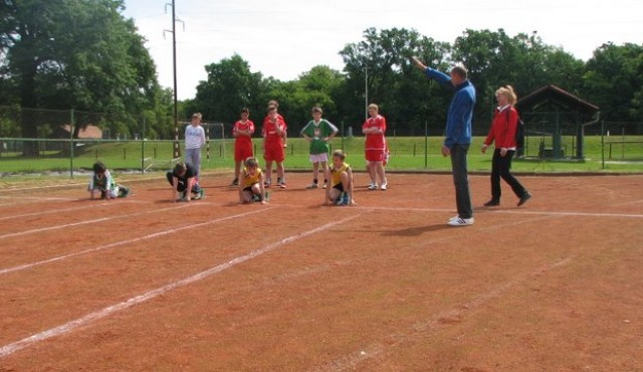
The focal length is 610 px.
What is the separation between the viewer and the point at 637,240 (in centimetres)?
737

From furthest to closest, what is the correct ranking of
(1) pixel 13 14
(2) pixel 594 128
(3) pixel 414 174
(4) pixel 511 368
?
(2) pixel 594 128 → (1) pixel 13 14 → (3) pixel 414 174 → (4) pixel 511 368

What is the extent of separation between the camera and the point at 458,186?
8.93 meters

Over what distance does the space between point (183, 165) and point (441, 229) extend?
235 inches

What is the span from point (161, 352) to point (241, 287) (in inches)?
64.1

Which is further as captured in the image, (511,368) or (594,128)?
(594,128)

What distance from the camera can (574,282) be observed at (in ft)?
17.9

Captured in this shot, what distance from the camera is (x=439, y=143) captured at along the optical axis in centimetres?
6197

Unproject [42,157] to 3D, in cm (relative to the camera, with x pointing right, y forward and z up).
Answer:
(-1019, 2234, 105)

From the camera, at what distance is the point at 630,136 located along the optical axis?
149ft

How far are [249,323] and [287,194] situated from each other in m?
9.41

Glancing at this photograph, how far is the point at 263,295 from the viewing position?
5203 millimetres

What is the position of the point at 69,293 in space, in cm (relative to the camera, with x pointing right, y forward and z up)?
(-221, 536, -94)

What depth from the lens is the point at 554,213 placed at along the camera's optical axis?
993 centimetres

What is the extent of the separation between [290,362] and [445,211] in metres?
7.19

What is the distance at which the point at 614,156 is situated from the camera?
42.0 metres

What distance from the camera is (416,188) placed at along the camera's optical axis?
15.6m

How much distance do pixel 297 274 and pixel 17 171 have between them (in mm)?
18726

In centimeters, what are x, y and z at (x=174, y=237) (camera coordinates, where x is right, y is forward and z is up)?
(-195, 810, -69)

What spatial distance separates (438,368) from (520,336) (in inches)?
32.3

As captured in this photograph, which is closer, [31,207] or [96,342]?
[96,342]

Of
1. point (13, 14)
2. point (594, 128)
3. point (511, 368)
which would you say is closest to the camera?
point (511, 368)
